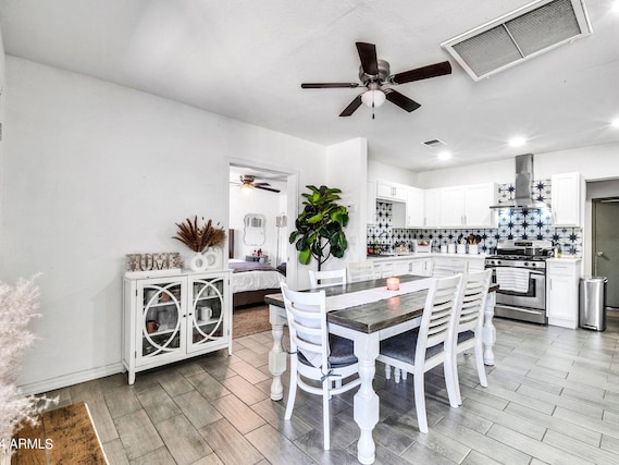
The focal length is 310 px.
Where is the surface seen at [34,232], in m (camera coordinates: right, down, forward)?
(-2.16, 0.00, 2.58)

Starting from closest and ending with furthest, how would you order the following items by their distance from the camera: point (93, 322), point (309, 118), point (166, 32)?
point (166, 32), point (93, 322), point (309, 118)

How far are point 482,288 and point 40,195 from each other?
141 inches

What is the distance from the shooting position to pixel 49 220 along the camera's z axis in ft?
8.66

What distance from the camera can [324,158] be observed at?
4.69 meters

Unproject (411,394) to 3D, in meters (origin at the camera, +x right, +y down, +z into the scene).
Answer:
(0.80, 1.26, 2.42)

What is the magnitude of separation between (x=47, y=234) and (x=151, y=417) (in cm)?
167

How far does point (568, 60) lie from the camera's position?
2285 mm

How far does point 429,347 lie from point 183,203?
2667 millimetres

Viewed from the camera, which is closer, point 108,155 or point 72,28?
point 72,28

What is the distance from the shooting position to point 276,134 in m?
4.10

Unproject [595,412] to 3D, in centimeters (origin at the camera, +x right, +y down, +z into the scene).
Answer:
(204, 128, 215)

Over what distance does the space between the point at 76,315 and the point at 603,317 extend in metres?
5.95

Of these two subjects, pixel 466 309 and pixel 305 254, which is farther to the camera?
pixel 305 254

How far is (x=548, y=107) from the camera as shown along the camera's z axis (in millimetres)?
3124

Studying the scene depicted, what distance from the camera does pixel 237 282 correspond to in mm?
5068

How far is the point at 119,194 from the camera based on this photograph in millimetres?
2948

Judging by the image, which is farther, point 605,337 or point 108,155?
point 605,337

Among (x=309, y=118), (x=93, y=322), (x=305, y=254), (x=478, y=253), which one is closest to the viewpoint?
(x=93, y=322)

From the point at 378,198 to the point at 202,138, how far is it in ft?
9.51

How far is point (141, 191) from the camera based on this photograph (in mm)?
3063

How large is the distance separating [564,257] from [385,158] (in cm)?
308

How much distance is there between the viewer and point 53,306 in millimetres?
2645
